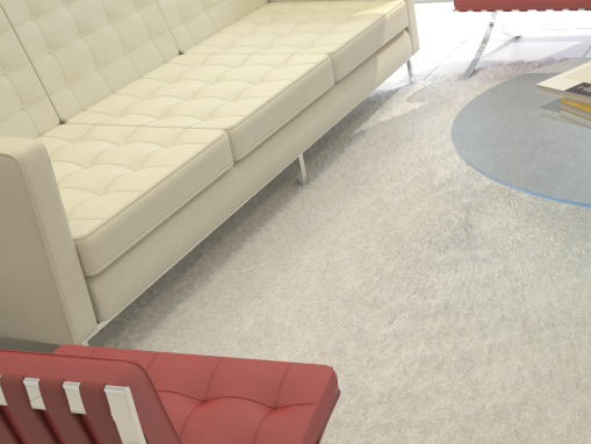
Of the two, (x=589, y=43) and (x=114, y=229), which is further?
(x=589, y=43)

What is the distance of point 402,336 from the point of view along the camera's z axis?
2.90 meters

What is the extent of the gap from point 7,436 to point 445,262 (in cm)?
186

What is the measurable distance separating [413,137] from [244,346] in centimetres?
155

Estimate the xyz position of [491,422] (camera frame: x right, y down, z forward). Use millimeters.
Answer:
(471, 479, 2481)

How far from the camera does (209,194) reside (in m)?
3.37

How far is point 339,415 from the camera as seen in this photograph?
2.62m

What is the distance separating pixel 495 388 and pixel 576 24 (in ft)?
10.4

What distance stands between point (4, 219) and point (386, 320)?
1097 mm

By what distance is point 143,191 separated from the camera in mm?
3060

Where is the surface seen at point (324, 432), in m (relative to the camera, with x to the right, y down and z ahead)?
(0.06, 0.41, 2.05)

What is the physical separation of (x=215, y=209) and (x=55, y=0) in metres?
1.12

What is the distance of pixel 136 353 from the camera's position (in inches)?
90.7

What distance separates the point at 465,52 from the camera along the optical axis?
17.0 ft

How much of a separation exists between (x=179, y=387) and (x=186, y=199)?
3.71ft

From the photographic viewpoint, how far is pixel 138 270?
3.06 metres

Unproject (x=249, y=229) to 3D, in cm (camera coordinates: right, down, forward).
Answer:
(-17, 3, 371)

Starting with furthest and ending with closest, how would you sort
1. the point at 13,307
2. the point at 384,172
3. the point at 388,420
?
the point at 384,172, the point at 13,307, the point at 388,420

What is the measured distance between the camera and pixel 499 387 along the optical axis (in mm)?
2601

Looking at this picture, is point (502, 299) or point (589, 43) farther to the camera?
point (589, 43)

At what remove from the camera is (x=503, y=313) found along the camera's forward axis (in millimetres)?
2910

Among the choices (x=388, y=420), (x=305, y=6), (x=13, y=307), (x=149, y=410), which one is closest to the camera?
(x=149, y=410)

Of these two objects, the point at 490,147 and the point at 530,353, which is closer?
the point at 530,353
